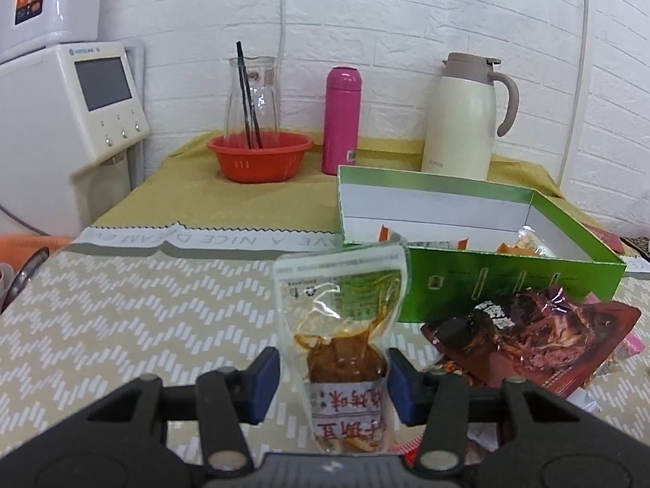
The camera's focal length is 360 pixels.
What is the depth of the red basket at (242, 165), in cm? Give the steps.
Real size ≈ 14.1 cm
Opposite edges: (218, 161), (303, 155)
Apparent size = √((303 - 218)² + (161 - 155)²) = 85 px
Distance = focal length × real size / apparent size = 360 × 14.1 / 85 = 59.7 cm
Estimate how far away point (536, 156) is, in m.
0.72
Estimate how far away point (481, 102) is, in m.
0.56
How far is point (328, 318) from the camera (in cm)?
15.2
